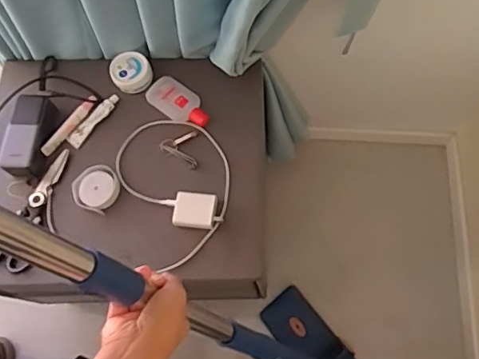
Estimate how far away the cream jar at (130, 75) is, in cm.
90.2
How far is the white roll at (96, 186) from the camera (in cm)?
83.2
